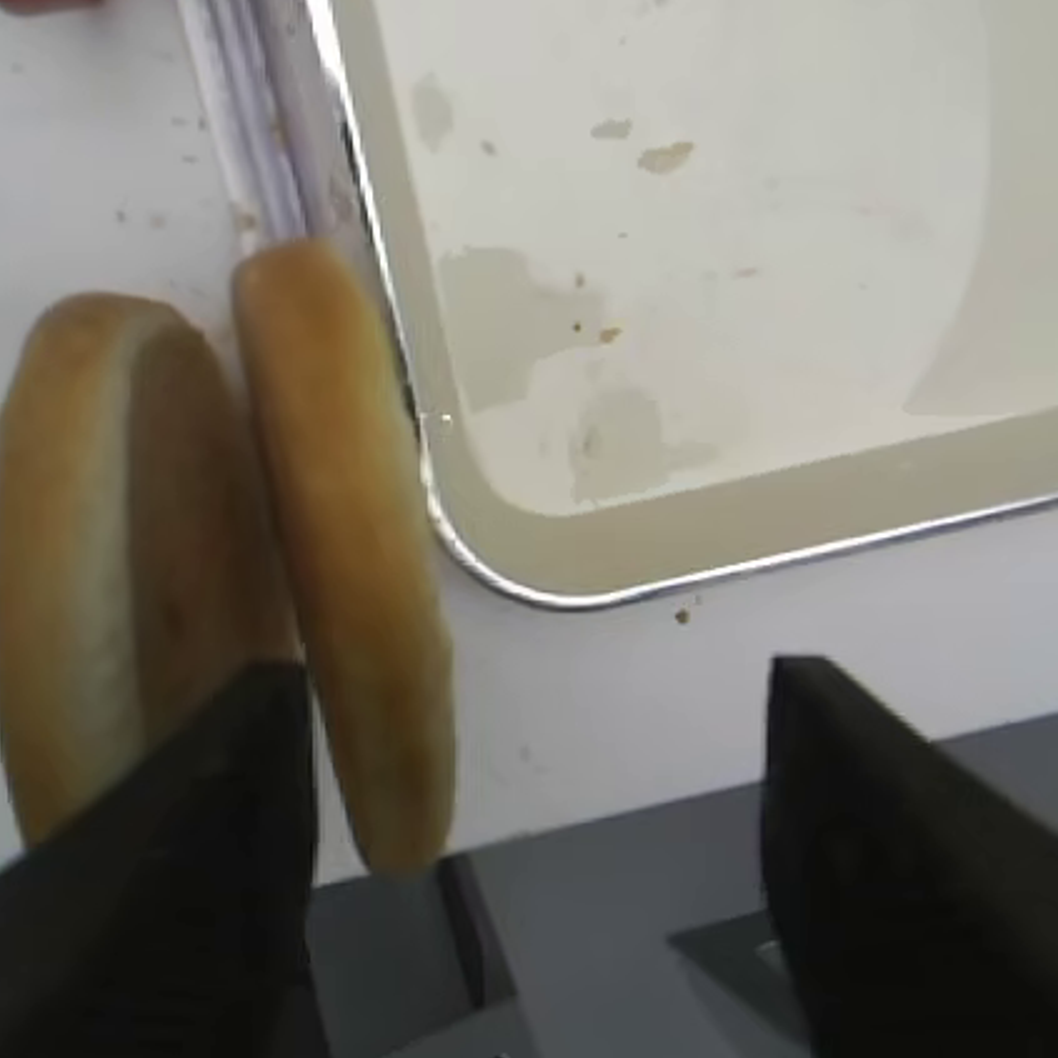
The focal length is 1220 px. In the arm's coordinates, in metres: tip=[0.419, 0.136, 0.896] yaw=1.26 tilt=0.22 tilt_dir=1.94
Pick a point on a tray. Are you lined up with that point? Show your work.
Tray: at (784, 463)
Going straight down, the gripper lands at: (430, 477)
Offset right in the image: about 0.072 m
Offset up in the image: about -0.003 m
Image right, in the arm's axes = (cos(yaw), sin(yaw)) = (cos(1.26), sin(1.26)) = (0.306, 0.952)
Image up, in the arm's axes = (-sin(yaw), cos(yaw)) = (-0.952, 0.306)
Move = offset right * image right + offset up * image up = 0.072 * (0.306, 0.952) + (-0.003) * (-0.952, 0.306) = (0.025, 0.068) m
Target = tip + move = (0.419, 0.136) + (0.025, 0.068) = (0.444, 0.204) m
Distance to move = sqrt(0.025^2 + 0.068^2) = 0.072 m
Lined up (within 0.02 m)? 0.072 >= 0.02, so no
